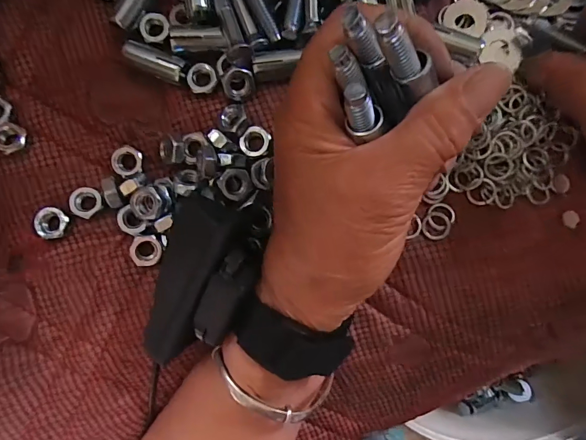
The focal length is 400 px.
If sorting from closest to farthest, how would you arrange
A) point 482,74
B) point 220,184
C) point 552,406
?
point 482,74
point 220,184
point 552,406

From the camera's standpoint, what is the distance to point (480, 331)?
220 millimetres

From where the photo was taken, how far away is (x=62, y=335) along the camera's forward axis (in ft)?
0.691

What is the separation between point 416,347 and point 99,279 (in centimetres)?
17.7

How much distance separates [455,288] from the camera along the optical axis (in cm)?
21.0

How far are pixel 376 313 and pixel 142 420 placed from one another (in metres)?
0.144

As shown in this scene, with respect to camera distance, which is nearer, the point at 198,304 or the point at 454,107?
the point at 454,107

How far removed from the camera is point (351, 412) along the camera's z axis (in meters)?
0.259

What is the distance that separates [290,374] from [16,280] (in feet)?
0.496

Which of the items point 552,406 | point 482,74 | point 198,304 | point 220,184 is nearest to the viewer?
point 482,74

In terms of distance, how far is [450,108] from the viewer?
13.2cm

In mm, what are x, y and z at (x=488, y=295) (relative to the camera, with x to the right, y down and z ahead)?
(103, 40, 210)

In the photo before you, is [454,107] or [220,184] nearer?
[454,107]

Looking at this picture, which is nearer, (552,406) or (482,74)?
(482,74)

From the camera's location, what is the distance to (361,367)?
232mm

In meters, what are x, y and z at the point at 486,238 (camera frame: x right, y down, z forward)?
(0.100, 0.010, 0.208)

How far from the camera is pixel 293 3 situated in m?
0.205

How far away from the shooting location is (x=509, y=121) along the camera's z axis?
20.9cm

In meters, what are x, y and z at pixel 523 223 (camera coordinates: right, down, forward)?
(0.121, 0.002, 0.210)

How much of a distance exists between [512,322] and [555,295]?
0.085 feet

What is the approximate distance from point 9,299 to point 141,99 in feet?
0.413

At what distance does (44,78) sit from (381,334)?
0.760ft

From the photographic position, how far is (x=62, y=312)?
0.689 feet
